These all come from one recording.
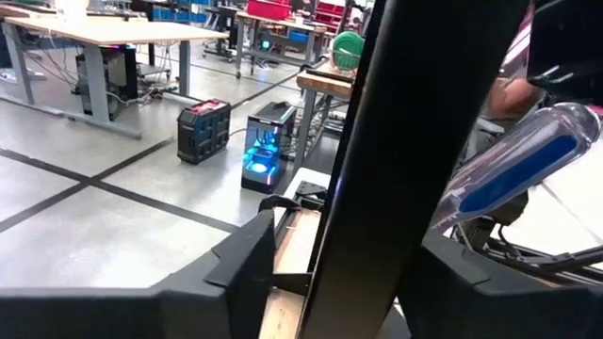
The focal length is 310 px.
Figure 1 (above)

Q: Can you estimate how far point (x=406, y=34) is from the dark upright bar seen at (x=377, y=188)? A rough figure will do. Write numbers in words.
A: three centimetres
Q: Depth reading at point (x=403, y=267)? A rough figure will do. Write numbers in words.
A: seven centimetres
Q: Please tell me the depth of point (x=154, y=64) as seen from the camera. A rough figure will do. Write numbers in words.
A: three hundred sixty-five centimetres
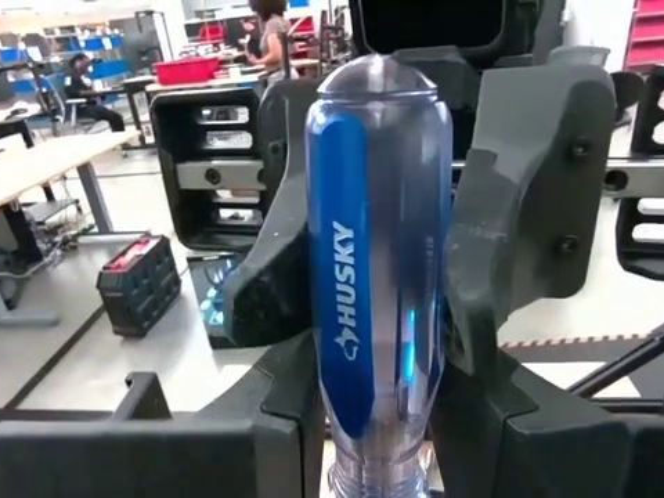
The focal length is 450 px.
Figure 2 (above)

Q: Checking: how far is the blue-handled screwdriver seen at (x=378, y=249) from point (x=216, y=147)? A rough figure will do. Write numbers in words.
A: eleven centimetres
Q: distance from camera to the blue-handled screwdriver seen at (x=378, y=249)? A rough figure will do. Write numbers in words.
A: seven centimetres
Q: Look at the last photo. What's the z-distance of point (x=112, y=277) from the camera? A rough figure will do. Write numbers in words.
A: two hundred twenty-five centimetres
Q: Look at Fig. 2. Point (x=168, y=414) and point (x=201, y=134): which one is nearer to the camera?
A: point (x=201, y=134)
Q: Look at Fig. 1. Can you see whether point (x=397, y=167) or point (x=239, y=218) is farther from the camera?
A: point (x=239, y=218)
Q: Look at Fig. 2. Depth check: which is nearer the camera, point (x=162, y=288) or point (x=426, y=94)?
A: point (x=426, y=94)
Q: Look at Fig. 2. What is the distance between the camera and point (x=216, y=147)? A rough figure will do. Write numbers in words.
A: sixteen centimetres
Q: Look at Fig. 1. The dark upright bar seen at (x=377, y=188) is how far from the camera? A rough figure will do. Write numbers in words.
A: six centimetres
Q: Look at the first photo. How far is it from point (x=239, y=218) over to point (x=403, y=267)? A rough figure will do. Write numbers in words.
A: one hundred seventy-three centimetres
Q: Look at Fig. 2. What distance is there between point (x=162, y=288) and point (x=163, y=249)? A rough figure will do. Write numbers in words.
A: twenty-two centimetres
